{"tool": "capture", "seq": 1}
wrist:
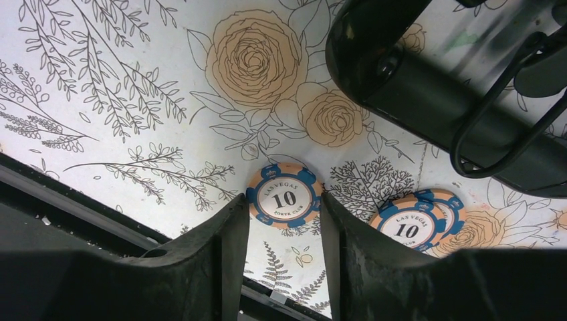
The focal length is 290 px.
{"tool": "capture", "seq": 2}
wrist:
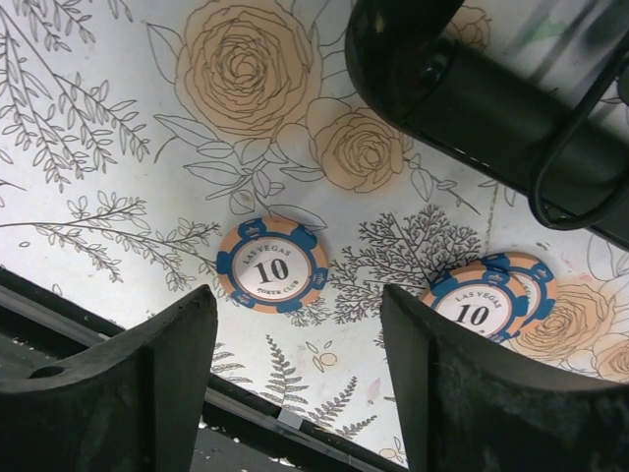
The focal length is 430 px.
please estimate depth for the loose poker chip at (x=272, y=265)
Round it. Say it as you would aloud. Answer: Fifteen centimetres.
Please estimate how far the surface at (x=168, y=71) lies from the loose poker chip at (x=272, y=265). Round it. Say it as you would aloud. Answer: Seven centimetres.
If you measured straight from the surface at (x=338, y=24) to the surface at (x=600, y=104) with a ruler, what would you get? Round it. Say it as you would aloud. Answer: Eight centimetres.
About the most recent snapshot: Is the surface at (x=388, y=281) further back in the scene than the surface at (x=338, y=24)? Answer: Yes.
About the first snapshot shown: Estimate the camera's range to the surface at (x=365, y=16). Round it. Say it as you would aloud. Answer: Eight centimetres.
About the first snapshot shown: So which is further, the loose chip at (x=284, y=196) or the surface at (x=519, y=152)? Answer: The loose chip at (x=284, y=196).
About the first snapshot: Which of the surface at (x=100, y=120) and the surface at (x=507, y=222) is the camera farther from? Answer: The surface at (x=507, y=222).
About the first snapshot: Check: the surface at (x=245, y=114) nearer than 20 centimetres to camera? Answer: Yes.
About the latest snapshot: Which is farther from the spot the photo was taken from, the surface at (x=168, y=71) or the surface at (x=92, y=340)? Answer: The surface at (x=92, y=340).
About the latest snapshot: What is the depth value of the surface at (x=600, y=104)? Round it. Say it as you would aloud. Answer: Twelve centimetres.
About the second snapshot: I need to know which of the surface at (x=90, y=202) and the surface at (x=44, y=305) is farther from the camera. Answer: The surface at (x=44, y=305).
